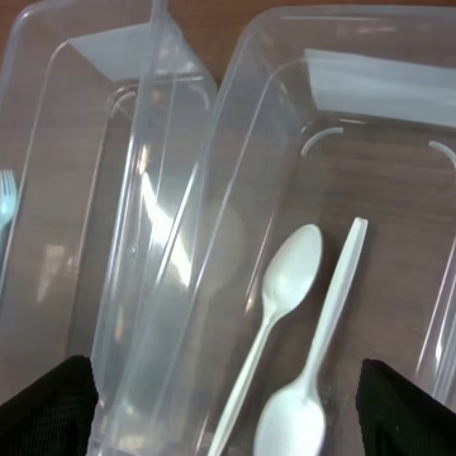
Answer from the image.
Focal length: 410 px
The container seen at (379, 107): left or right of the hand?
right
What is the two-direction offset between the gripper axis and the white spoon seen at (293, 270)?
right by 4.2 cm and down by 6.2 cm
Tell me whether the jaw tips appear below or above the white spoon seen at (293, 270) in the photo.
below
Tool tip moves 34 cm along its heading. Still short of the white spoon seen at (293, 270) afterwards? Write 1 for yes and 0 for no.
0
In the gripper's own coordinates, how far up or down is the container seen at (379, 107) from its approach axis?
up by 3.4 cm
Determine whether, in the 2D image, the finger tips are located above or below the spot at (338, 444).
above
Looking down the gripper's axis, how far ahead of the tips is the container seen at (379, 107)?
18.2 cm
